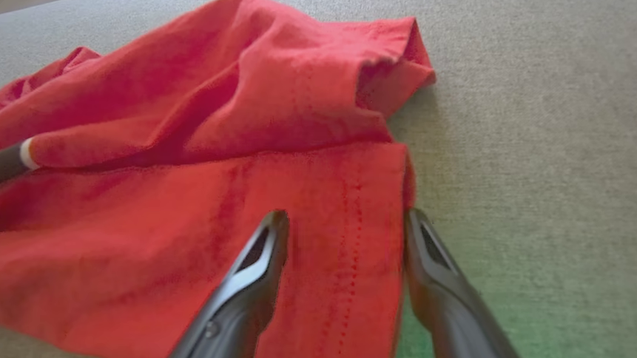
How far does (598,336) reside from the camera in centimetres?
8.9

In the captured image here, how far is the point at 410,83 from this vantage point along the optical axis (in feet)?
0.440

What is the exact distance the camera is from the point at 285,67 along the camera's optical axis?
0.329 feet

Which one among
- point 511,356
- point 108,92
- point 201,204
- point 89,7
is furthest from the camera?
point 89,7

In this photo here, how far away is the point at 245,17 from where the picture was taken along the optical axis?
0.403ft

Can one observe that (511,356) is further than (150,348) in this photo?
No

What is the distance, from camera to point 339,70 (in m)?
0.098

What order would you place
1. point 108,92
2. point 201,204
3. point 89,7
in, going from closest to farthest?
point 201,204 → point 108,92 → point 89,7

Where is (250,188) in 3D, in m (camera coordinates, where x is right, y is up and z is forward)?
(-0.022, -0.003, 0.119)

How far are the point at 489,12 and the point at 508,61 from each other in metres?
0.040

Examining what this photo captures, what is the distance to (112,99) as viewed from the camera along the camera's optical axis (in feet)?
0.459

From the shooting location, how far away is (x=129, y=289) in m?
0.113

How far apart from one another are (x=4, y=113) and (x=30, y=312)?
7.6 centimetres

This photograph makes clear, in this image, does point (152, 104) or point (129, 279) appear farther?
point (152, 104)

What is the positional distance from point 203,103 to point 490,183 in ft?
0.333

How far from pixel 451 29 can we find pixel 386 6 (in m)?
0.042

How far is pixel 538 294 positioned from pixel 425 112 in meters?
0.077

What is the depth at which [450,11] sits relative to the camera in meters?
0.182

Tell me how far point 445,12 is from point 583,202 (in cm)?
11.9

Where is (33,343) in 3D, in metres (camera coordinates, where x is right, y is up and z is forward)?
(-0.094, -0.055, 0.121)

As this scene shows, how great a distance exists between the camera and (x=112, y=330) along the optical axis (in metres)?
0.109

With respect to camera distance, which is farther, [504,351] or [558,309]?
[558,309]

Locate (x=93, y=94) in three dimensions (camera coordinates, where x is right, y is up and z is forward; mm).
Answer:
(-83, 31, 139)
